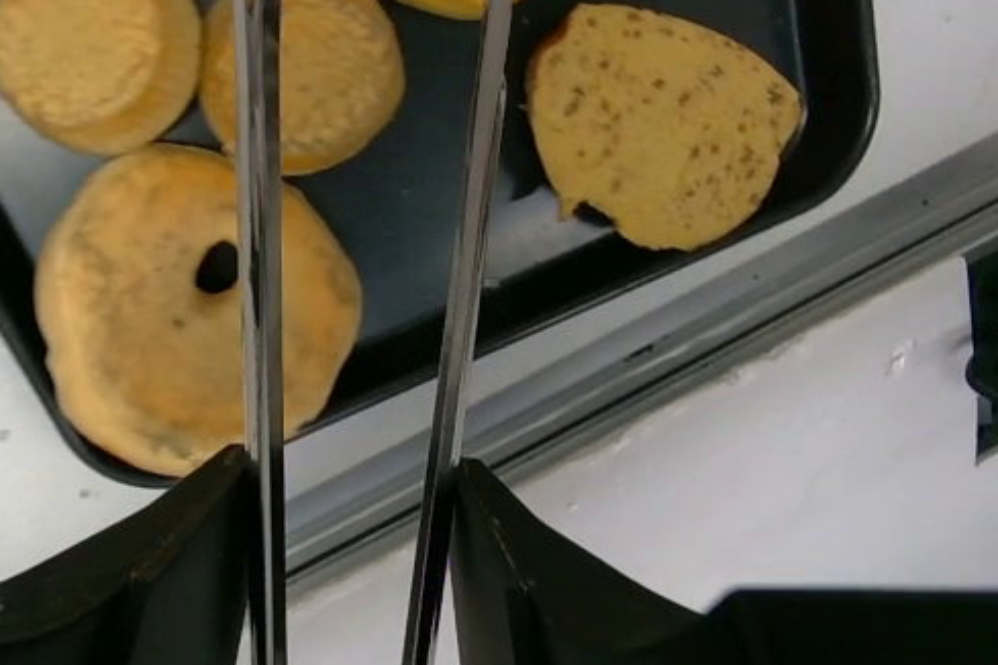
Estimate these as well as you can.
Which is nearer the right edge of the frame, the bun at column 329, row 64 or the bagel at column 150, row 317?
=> The bun
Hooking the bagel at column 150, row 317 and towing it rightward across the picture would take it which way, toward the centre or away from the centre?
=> Toward the centre
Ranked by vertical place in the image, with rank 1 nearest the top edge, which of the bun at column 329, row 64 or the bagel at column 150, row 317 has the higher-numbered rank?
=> The bagel
